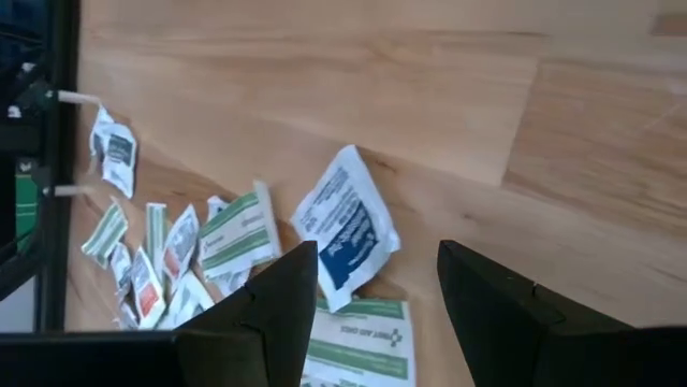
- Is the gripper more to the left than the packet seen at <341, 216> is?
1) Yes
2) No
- 2)
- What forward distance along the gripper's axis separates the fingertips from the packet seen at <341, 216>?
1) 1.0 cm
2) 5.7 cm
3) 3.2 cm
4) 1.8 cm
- 3)
